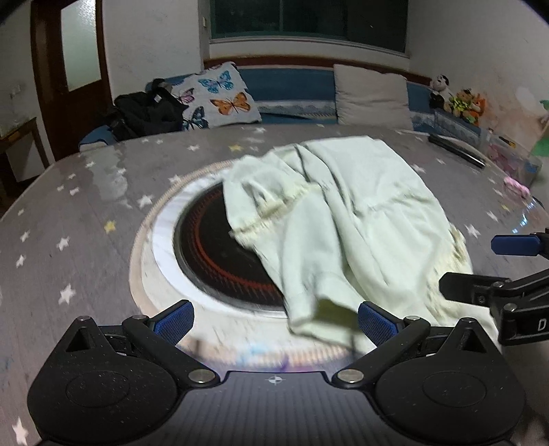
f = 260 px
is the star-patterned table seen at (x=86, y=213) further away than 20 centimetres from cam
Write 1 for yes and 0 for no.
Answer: 1
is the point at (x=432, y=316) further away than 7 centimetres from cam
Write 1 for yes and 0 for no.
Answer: 1
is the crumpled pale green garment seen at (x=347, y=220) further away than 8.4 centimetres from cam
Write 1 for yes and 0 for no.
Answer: 1
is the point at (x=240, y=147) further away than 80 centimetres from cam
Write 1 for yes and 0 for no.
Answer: 0
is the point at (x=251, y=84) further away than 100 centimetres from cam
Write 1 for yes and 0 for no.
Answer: 1
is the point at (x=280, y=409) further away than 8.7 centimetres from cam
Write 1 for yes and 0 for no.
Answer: 0
